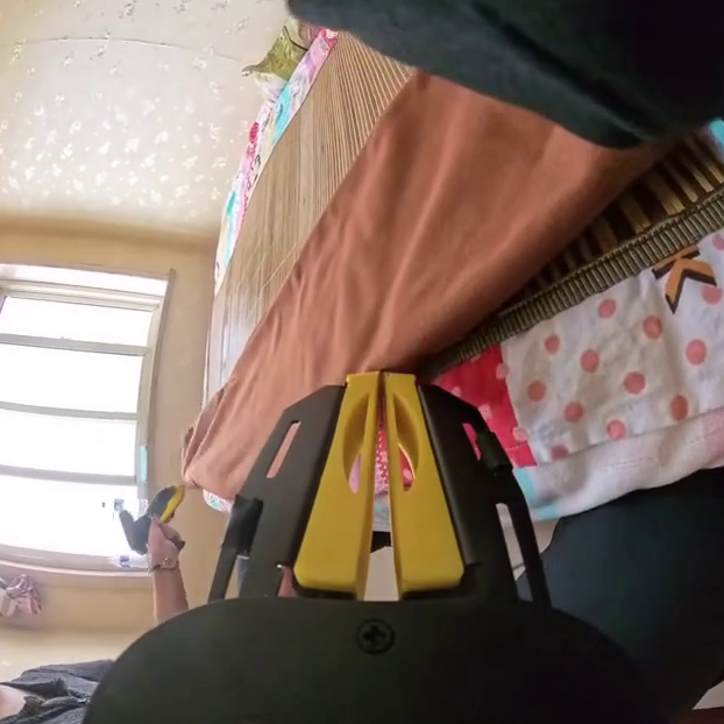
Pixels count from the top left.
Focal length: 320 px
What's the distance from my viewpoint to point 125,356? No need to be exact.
182 centimeters.
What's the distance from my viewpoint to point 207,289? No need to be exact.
206 centimeters.
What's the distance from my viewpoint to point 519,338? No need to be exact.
15 centimeters.
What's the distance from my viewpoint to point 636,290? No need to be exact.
10 centimeters.
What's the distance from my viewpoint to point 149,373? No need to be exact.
176 centimeters.
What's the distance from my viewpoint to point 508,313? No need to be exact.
15 centimeters.
